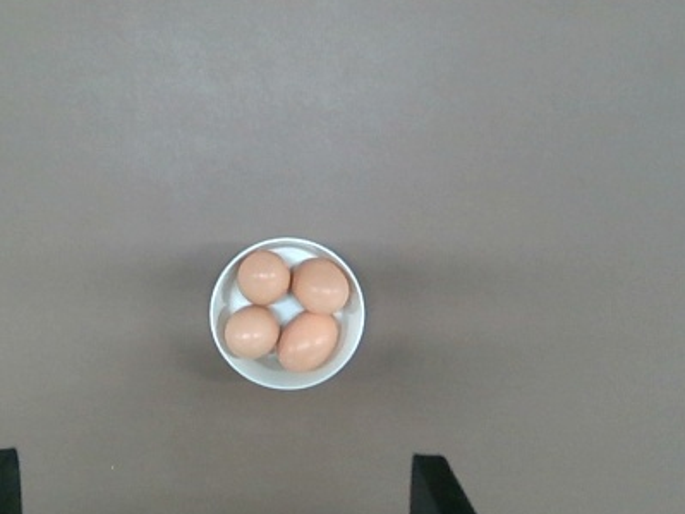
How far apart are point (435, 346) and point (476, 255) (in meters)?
0.09

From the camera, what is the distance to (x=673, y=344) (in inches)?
23.81

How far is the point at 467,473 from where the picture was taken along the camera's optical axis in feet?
1.98

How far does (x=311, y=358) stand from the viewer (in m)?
0.52

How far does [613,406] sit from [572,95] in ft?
0.88

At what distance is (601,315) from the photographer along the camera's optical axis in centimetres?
59.4

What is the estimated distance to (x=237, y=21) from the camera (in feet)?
1.71

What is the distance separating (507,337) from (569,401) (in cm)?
7.9

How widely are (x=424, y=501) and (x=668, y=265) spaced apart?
0.53 m

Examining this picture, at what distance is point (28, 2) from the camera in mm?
502

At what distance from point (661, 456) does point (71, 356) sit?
0.52 metres

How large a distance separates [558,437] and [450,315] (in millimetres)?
146

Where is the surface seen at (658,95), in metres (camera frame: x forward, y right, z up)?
(0.569, 0.257, 0.133)

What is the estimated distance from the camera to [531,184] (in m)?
0.57

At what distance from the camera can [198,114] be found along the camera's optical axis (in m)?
0.53

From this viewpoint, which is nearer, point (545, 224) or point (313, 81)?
point (313, 81)

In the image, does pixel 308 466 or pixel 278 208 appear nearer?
pixel 278 208

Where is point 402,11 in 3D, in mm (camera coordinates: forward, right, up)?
(536, 48, 198)

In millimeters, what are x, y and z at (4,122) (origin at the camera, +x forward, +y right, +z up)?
(514, -278, 110)

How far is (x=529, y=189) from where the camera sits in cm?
57.0
